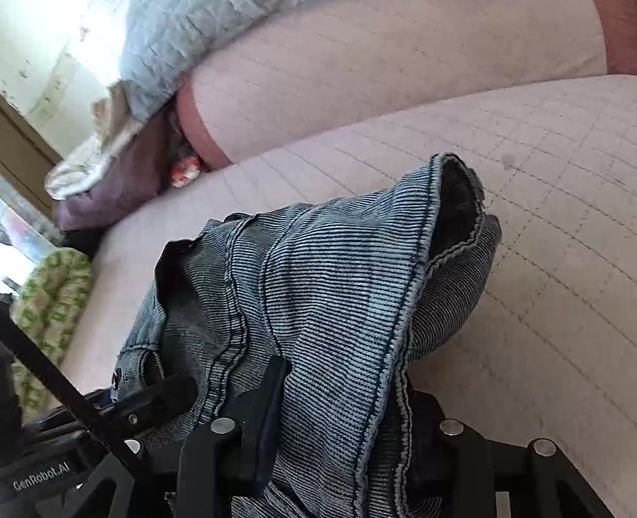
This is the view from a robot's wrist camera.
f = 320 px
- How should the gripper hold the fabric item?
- Firmly, with a good fold between the jaws.
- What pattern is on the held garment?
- It has thin, light and dark stripes.
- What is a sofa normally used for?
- It is used for sitting or lounging on.
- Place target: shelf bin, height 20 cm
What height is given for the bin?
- 20 cm
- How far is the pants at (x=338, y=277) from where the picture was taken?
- Depth: 10.0 cm.
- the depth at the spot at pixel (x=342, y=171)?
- Around 33.0 cm.
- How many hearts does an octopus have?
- Three hearts
